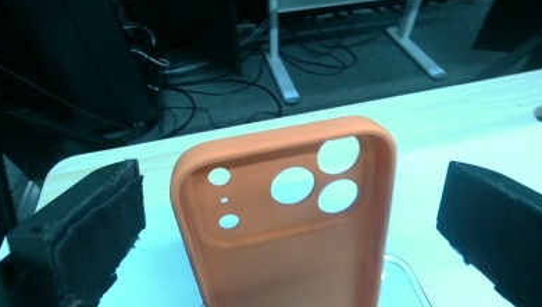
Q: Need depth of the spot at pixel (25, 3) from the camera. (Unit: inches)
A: Close to 32.7 inches.
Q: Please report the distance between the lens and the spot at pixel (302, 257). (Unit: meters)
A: The depth is 0.131 meters.
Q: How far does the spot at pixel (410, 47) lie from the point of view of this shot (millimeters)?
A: I'd say 1606 millimeters.
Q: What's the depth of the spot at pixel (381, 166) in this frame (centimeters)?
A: 10.6 centimeters from the camera.
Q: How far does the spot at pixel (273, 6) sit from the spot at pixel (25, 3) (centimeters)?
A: They're about 92.6 centimeters apart.
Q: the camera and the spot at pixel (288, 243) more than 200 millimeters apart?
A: no
